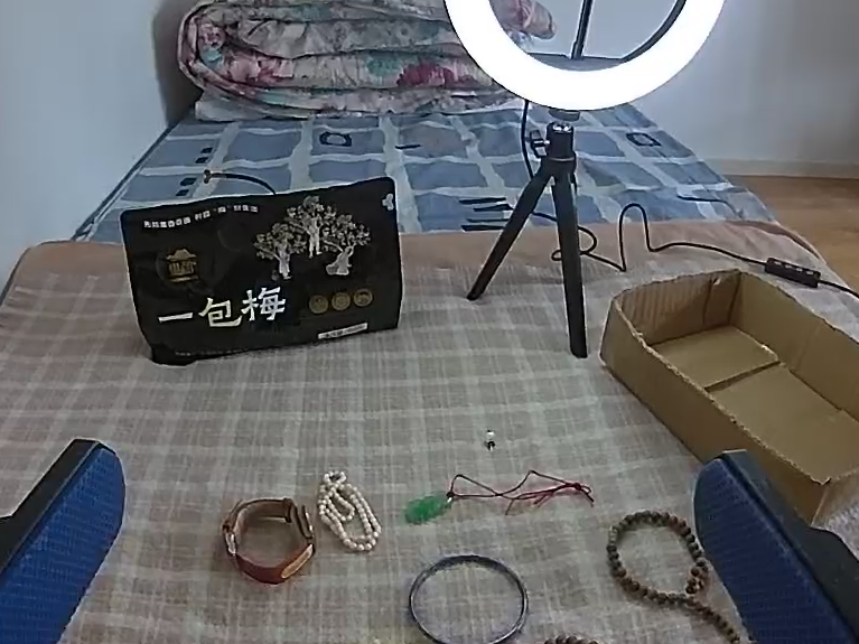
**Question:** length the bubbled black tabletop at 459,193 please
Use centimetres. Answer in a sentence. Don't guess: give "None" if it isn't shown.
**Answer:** None

